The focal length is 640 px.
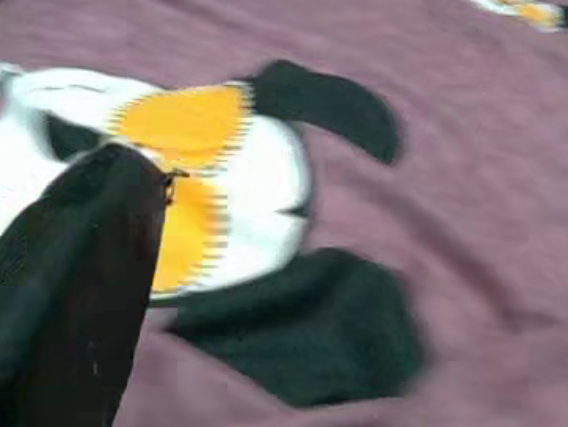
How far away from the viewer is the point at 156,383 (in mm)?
198

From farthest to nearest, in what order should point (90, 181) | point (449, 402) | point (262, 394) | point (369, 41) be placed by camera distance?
point (369, 41) → point (262, 394) → point (449, 402) → point (90, 181)

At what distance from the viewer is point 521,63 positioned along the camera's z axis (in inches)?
17.49

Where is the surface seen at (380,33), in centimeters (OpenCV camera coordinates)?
(7.0, -13.1, 45.6)

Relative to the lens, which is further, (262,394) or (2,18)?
(2,18)

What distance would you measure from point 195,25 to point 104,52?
6.8cm

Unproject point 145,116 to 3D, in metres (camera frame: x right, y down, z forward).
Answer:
(-0.072, -0.050, 0.335)

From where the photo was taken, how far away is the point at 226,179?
304mm

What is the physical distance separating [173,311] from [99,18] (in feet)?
0.810

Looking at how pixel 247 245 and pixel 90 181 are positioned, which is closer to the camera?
pixel 90 181

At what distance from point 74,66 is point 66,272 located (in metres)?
0.324

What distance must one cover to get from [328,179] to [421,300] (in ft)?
0.267

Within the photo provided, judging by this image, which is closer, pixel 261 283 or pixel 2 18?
pixel 261 283

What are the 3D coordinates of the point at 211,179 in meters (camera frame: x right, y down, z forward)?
(-0.034, -0.016, 0.303)

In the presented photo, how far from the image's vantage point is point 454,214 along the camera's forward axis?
30.8cm

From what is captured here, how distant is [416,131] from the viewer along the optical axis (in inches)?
14.34

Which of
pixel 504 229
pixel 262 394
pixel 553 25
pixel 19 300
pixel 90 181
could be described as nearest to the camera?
pixel 19 300

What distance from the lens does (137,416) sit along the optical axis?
0.183 m

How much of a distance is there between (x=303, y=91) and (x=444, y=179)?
0.329ft

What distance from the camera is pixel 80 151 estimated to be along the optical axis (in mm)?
300

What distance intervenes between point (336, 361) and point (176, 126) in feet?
0.518

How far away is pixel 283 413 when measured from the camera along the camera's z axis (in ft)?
0.668

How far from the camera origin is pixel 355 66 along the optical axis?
41.1cm
